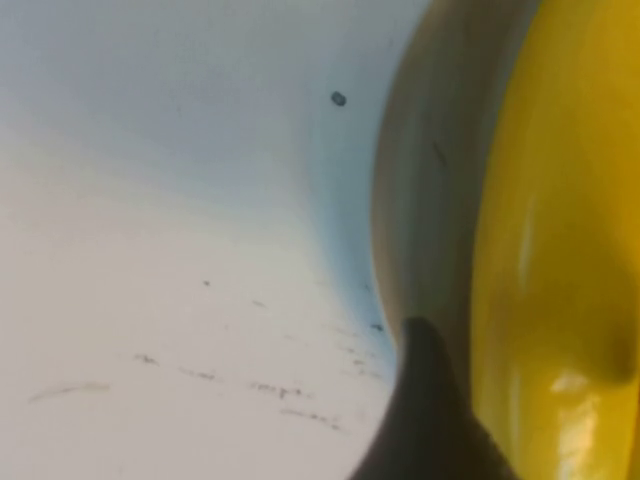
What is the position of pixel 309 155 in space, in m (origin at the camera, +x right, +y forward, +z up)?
(-0.002, 0.161, 0.026)

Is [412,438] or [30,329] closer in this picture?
[412,438]

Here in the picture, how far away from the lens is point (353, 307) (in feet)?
0.578

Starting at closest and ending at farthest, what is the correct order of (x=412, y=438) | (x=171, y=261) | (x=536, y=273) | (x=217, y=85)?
(x=412, y=438), (x=536, y=273), (x=217, y=85), (x=171, y=261)

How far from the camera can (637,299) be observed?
125 millimetres

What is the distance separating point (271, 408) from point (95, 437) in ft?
0.183

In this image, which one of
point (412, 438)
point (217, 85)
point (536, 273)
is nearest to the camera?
point (412, 438)

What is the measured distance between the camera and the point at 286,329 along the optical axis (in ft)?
0.588

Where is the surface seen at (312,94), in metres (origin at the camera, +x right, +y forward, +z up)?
(-0.001, 0.156, 0.041)

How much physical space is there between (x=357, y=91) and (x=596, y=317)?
0.077 metres

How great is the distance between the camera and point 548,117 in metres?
0.128

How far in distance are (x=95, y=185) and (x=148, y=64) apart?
36mm

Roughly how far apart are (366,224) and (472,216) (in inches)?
1.11

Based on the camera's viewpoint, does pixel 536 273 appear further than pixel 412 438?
Yes

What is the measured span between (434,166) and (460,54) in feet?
0.092

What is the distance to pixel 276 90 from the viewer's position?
0.514 ft

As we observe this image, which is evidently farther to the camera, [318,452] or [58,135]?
[318,452]

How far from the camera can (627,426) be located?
12.7cm

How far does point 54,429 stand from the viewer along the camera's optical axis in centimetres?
19.2

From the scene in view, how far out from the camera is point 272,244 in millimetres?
171

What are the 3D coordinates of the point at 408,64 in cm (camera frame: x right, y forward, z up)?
(2.3, 15.2, 4.7)

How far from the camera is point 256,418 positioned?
7.54 inches

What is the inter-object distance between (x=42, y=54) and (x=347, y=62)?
0.256 ft
